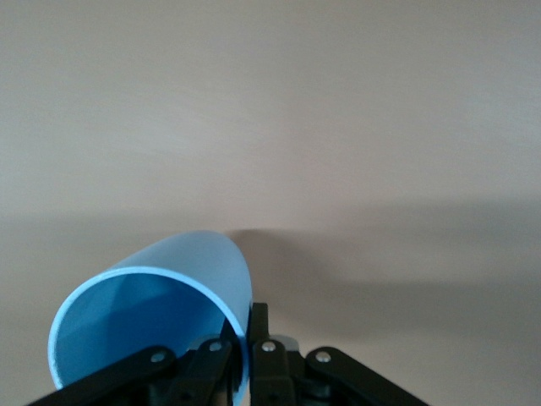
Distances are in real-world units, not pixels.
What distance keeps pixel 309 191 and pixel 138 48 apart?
0.17m

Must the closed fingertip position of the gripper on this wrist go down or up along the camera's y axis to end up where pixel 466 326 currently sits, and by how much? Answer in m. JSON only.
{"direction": "down", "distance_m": 0.031}

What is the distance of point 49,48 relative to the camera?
26.5 centimetres

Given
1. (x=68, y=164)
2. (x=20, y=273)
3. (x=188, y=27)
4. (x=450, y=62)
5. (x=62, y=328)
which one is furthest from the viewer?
(x=20, y=273)

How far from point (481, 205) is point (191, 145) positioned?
217mm

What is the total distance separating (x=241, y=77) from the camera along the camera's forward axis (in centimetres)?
24.3

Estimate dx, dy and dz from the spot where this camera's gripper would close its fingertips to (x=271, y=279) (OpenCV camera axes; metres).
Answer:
(0.010, 0.000, 0.095)

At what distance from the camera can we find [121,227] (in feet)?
0.90

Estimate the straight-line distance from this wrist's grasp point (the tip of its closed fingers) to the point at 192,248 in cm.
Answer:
4.8

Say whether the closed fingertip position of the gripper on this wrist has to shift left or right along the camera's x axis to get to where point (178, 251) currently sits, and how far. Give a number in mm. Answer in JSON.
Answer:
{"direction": "left", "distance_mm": 33}

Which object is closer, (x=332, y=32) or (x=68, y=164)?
(x=332, y=32)

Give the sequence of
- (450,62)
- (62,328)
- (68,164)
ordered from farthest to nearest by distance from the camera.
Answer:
(68,164) → (450,62) → (62,328)

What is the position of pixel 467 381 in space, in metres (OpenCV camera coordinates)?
(0.147, 0.134, 0.244)

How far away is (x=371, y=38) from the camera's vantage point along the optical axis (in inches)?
8.88

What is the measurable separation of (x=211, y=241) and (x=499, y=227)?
19.8cm

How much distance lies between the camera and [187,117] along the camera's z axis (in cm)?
25.4

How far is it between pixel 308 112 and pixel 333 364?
17.9 cm

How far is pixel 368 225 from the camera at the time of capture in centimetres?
24.2

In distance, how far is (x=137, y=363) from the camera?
0.350 ft

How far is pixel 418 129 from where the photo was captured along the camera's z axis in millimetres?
228

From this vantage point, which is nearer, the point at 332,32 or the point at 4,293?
the point at 332,32

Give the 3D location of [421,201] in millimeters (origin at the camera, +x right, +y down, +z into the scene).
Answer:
(107, -2, 234)

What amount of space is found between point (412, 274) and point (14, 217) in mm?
341

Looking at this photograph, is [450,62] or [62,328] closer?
[62,328]

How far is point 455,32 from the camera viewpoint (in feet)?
0.71

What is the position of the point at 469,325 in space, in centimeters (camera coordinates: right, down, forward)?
(14.5, 8.9, 23.9)

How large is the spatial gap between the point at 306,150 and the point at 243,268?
0.331ft
